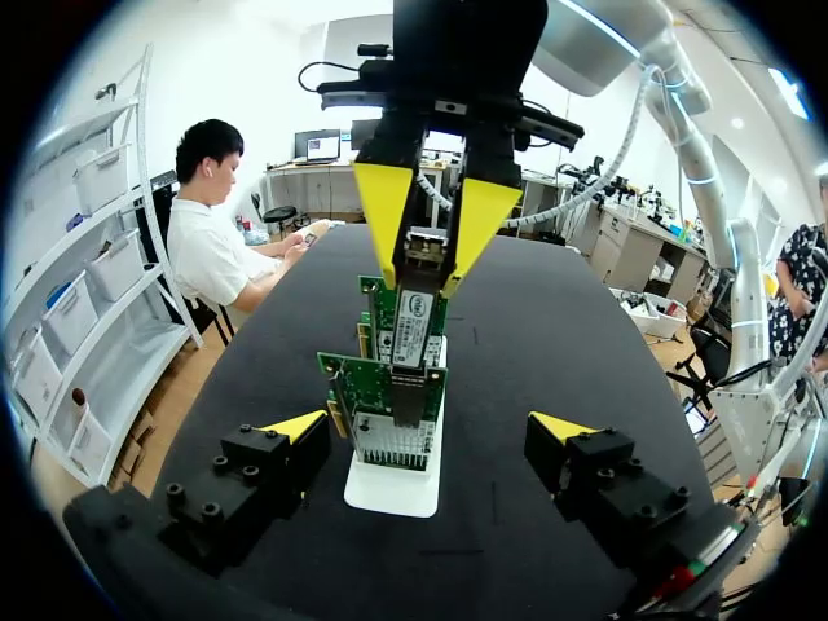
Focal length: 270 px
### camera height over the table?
24.7 centimetres

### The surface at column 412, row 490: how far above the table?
0.0 centimetres

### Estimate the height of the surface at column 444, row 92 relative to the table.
27.2 centimetres

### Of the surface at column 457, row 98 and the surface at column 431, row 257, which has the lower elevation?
The surface at column 431, row 257

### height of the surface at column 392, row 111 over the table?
25.9 centimetres

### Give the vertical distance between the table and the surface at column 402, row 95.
26.9 centimetres

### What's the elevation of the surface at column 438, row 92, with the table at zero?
27.2 centimetres

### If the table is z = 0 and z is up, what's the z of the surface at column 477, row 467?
0.0 centimetres

